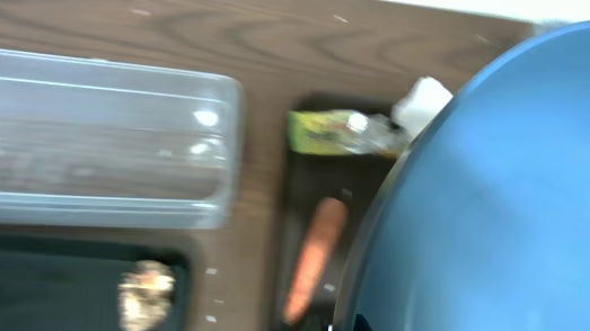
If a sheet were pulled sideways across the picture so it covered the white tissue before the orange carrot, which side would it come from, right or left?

Right

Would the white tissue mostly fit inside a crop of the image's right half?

Yes

